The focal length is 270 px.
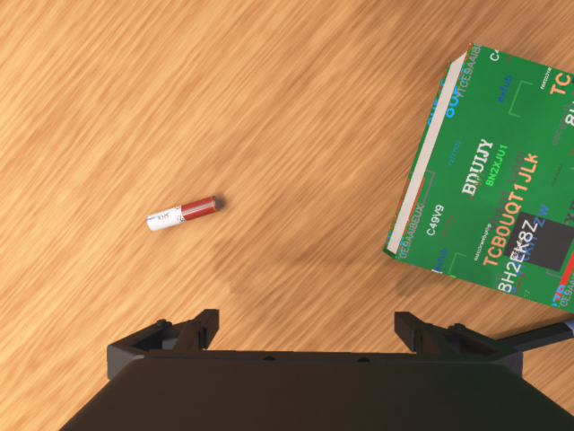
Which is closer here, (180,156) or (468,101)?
(468,101)

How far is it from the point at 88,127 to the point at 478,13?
9.76 inches

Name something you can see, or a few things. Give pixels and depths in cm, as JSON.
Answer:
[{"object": "battery", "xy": [184, 213], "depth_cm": 16.4}, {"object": "book", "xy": [494, 180], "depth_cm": 14.9}]

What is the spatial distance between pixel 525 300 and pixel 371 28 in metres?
0.199

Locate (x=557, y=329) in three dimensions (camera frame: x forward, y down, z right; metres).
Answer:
(0.170, 0.073, 0.172)

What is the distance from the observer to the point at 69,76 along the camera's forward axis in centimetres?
16.7

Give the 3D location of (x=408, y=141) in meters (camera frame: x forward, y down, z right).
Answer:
(0.168, -0.046, 0.076)

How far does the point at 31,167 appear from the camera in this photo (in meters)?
0.173

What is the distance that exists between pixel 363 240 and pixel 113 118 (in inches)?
6.98

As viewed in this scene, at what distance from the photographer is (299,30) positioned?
162 millimetres

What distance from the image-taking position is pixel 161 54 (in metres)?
0.165

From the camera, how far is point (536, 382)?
0.600ft

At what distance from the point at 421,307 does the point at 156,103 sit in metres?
0.216

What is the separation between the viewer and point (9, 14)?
0.164m

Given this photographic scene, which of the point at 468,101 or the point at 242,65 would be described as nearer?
the point at 468,101

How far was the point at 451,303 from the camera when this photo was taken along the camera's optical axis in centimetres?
17.8

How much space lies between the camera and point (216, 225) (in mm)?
175
